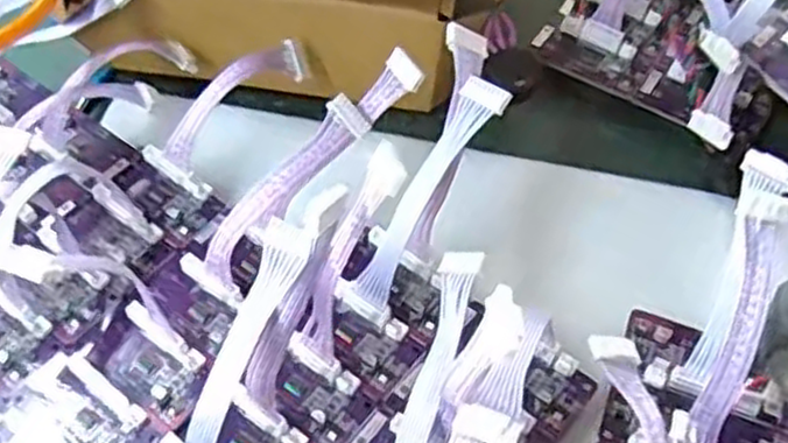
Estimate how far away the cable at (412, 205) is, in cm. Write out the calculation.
Edge pixels: (488, 81), (356, 313)
True size ≈ 11.1 cm
Size in the image = √((488 − 356)² + (313 − 81)²) = 267 px
Focal length ≈ 850 px
Depth = focal length × true size / size in the image = 850 × 11.1 / 267 = 35.3 cm
